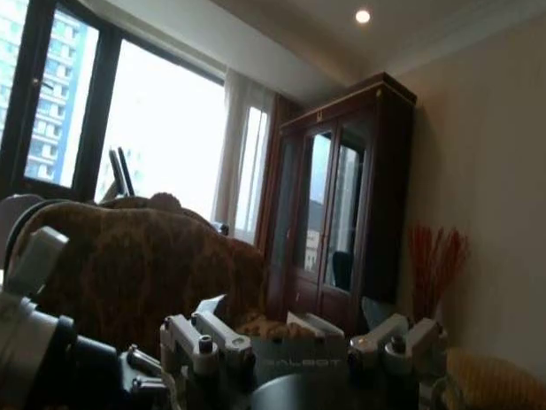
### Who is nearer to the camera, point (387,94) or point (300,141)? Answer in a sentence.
Checking point (387,94) against point (300,141), the one with less depth is point (387,94).

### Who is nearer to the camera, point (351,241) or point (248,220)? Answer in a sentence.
Checking point (351,241) against point (248,220), the one with less depth is point (351,241).

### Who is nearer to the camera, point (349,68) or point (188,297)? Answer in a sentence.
Checking point (349,68) against point (188,297), the one with less depth is point (188,297).

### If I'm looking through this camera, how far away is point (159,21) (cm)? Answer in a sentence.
Seen from the camera, point (159,21) lies at a depth of 269 cm.

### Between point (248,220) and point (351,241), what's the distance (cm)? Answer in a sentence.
Measured in 3D, the distance from point (248,220) to point (351,241) is 155 cm.

